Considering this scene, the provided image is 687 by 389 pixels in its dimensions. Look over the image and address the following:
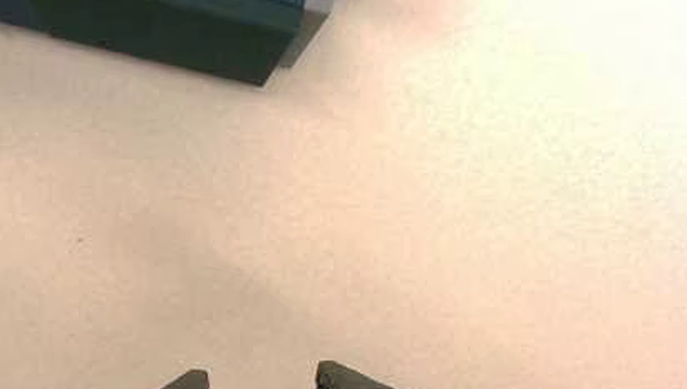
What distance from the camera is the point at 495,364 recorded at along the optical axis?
362mm

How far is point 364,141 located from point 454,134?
0.046m

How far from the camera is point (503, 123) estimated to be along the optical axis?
37.4 centimetres

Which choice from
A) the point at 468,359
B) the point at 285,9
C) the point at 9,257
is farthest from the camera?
the point at 468,359

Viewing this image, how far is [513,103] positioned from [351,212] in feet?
0.324

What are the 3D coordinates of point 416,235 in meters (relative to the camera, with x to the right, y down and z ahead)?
(0.034, 0.021, 0.357)

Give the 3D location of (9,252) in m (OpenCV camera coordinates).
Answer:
(-0.152, 0.026, 0.306)

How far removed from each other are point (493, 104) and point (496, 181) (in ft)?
0.125

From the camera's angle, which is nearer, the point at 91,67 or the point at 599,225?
the point at 91,67

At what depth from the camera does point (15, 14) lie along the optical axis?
11.36 inches

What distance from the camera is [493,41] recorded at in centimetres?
37.6

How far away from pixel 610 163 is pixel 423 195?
0.325ft

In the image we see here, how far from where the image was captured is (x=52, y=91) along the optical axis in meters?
0.318

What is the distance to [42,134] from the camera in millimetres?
315

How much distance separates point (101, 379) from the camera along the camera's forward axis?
1.020 feet

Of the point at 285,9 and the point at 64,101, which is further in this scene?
the point at 64,101

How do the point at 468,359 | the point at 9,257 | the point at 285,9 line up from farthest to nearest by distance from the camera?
the point at 468,359
the point at 9,257
the point at 285,9

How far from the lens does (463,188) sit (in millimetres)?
366

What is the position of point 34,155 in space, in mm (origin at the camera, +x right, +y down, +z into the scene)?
(-142, -19, 313)

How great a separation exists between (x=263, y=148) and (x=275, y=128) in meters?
0.011

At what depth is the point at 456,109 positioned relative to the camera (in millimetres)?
368

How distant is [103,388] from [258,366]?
0.242 feet

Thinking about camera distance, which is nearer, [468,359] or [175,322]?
[175,322]
